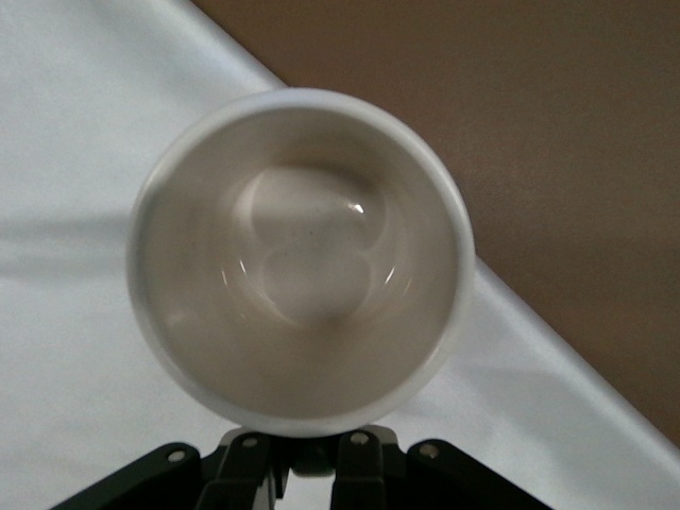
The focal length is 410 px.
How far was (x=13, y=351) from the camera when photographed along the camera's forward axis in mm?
254

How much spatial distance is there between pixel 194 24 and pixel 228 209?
0.397ft

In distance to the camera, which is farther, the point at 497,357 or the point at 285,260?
the point at 497,357

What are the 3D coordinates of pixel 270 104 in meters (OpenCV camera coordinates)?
(-0.024, -0.050, 0.135)

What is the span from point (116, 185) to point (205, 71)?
0.274 feet

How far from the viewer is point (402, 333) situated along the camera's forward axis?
0.558ft

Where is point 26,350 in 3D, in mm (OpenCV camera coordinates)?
(-197, 58, 254)

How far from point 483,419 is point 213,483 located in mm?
209

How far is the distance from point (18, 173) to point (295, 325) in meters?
0.191

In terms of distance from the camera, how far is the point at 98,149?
235 mm

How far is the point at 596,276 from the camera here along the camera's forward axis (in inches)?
9.49

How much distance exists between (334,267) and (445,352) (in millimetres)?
62

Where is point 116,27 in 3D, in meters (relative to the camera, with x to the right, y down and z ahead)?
(-0.124, -0.126, 0.223)

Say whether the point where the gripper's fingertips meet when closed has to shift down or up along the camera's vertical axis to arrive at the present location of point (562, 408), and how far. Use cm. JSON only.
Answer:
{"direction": "down", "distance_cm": 3.6}

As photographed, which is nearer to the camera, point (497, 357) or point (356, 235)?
point (356, 235)

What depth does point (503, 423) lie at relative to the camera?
258mm

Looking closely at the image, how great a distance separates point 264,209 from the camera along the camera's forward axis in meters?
0.184

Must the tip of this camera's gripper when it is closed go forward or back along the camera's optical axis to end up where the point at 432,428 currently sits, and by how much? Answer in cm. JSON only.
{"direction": "forward", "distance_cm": 9.6}

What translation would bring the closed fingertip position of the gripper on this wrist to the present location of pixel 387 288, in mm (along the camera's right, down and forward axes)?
(31, -45, 24)

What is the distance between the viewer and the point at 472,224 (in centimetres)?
23.6

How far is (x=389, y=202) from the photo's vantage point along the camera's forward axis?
185 mm

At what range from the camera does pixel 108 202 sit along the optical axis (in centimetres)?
24.0

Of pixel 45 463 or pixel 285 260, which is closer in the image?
pixel 285 260

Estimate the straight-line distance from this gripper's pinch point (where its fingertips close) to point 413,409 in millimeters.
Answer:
114
